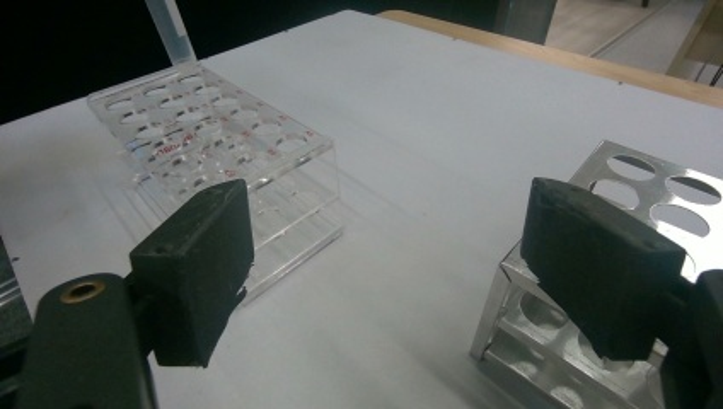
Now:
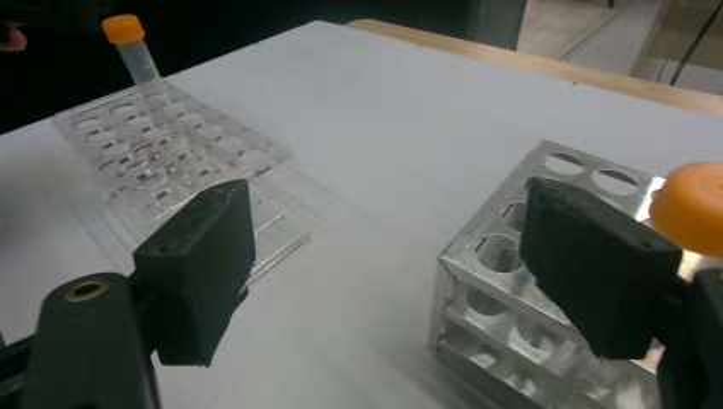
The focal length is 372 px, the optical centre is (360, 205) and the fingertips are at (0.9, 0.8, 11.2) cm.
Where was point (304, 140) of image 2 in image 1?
[338, 132]
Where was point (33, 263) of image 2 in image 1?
[61, 245]
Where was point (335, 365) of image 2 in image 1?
[369, 370]
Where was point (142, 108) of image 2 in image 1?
[176, 91]
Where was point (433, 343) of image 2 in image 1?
[477, 353]
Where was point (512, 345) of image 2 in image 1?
[567, 358]
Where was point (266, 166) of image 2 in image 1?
[307, 156]
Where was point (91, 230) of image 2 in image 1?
[120, 215]
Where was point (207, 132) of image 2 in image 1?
[243, 118]
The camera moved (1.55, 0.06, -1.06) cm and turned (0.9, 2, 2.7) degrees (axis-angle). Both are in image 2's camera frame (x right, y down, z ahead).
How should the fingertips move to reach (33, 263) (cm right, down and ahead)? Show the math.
In image 1: (61, 245)
Lens distortion: small
Without the rotation = (61, 245) rotated by (-0.9, -2, -2.7) degrees = (41, 267)
Disparity in x = 41 - 33 = 8 px, too small to triangulate
Depth: about 24.5 cm
Right of the camera: about -21.8 cm
Down from the camera: about 3.9 cm
Offset = (right, down, depth) - fingertips = (-21.8, 3.9, 24.5) - (0.9, 0.8, 11.2) = (-22.7, 3.1, 13.3) cm
Would closing now pinch that exact spot? no
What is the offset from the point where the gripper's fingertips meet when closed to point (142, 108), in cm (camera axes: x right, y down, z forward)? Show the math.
In image 1: (176, 91)
Lens distortion: small, but the shift is too small to rely on once the turn is undone
Depth: about 25.6 cm
Right of the camera: about -15.2 cm
Down from the camera: about -6.8 cm
Offset = (right, down, depth) - fingertips = (-15.2, -6.8, 25.6) - (0.9, 0.8, 11.2) = (-16.1, -7.6, 14.4) cm
Would closing now pinch that exact spot? no
